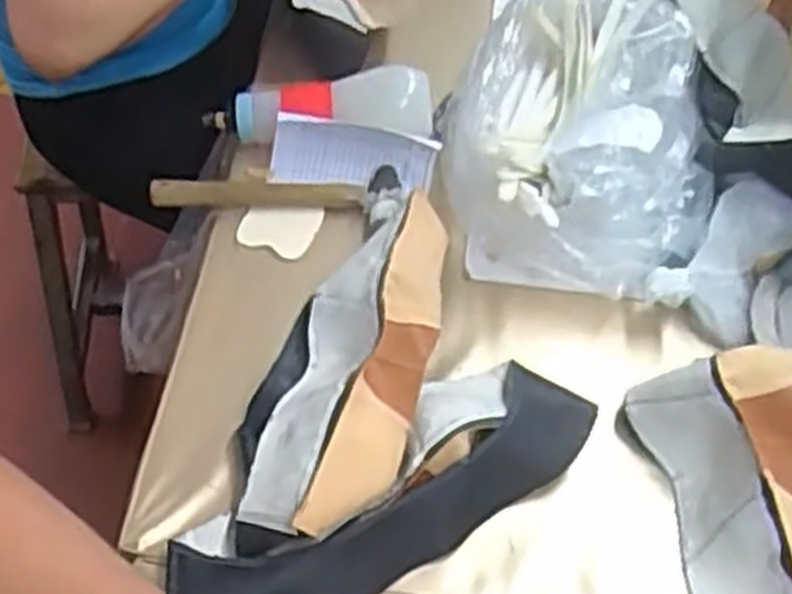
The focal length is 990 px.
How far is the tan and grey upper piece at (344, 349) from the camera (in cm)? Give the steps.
Endpoints: (382, 196), (291, 541)
Actual size ≈ 26.9 cm
Size in pixels = √((382 - 291)² + (541 - 196)²) = 357 px
Distance = focal length × actual size / size in pixels = 990 × 26.9 / 357 = 74.6 cm
